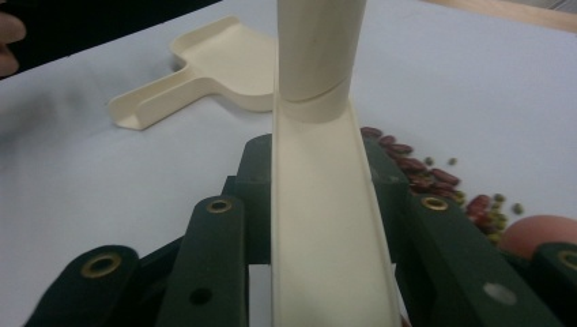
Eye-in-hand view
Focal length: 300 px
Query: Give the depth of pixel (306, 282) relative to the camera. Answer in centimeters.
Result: Roughly 6.3 centimeters.
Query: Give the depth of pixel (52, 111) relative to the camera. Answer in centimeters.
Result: Roughly 28.2 centimeters.
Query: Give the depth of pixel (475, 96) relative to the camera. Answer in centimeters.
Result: Roughly 22.8 centimeters.
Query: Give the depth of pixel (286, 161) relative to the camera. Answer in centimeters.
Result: Roughly 8.5 centimeters.
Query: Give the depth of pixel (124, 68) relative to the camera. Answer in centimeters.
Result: Roughly 32.6 centimeters.
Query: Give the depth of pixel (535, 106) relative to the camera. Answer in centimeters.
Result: Roughly 21.2 centimeters.
